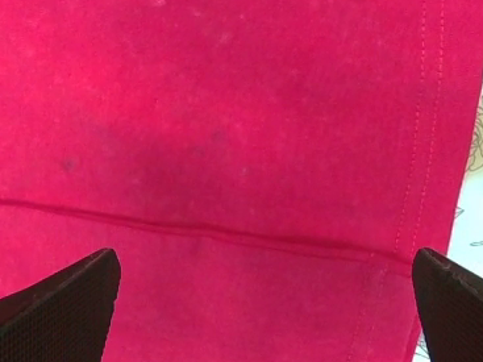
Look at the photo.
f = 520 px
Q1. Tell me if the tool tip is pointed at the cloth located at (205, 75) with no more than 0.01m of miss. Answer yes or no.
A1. no

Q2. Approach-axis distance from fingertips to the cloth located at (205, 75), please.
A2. Something like 0.071m.

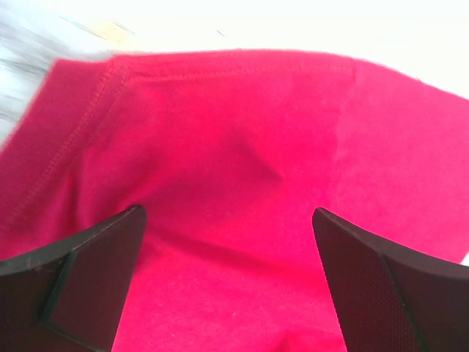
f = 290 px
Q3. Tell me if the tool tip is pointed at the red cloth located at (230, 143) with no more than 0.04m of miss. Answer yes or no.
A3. yes

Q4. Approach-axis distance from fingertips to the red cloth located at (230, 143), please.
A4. Something like 0.026m.

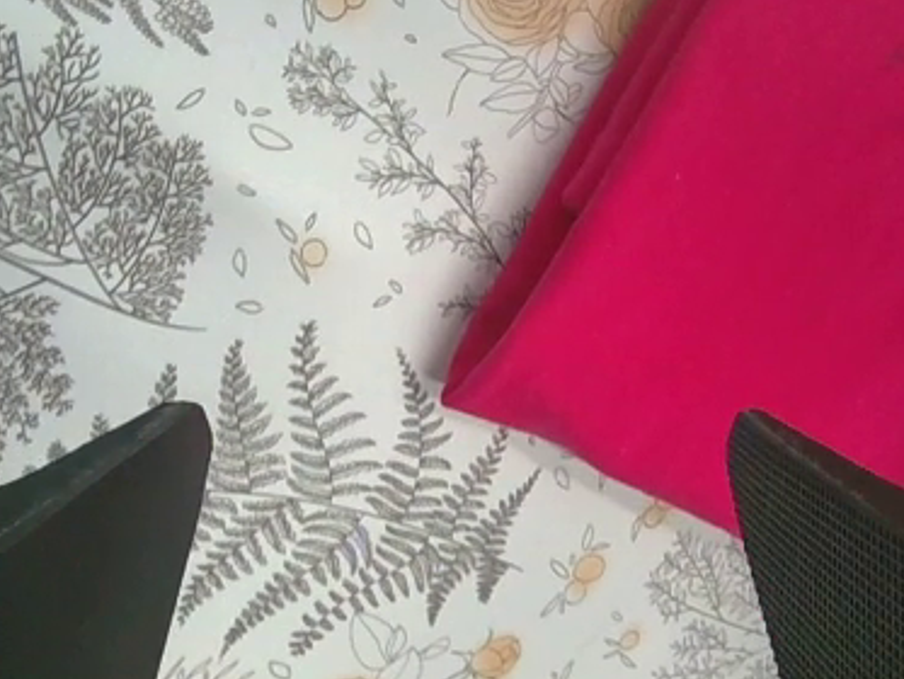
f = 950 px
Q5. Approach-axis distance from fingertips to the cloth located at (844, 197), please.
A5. Something like 0.129m.

